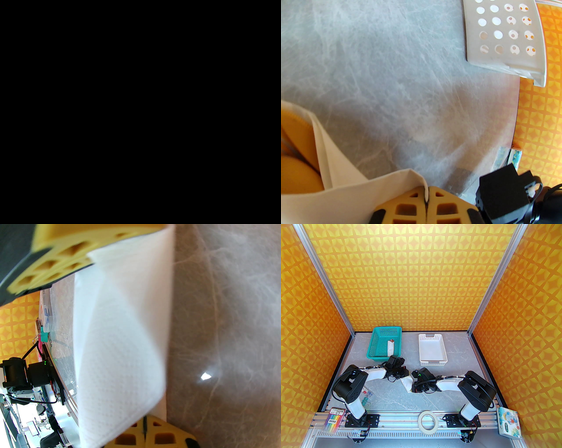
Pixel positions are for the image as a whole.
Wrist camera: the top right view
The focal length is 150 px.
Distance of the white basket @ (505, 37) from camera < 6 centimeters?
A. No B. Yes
A
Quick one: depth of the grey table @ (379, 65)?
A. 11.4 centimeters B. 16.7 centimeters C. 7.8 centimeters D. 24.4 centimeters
C
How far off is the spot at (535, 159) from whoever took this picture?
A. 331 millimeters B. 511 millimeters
B
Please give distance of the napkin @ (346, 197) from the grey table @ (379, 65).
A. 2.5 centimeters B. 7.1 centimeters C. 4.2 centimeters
B
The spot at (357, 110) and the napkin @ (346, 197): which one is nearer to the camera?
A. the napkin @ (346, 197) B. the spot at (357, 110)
A
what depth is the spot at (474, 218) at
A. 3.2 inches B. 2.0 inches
B
